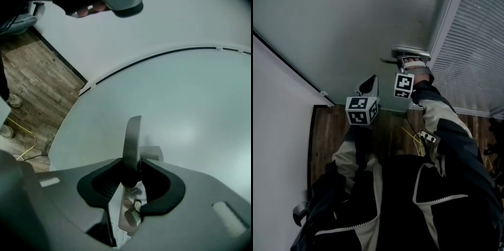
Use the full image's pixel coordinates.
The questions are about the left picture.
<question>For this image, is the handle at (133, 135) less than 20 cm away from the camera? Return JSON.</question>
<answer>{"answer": true}</answer>
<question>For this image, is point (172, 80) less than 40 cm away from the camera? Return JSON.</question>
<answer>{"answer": true}</answer>
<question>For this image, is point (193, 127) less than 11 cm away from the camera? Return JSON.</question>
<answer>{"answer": false}</answer>
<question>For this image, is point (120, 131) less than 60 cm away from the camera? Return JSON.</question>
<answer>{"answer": true}</answer>
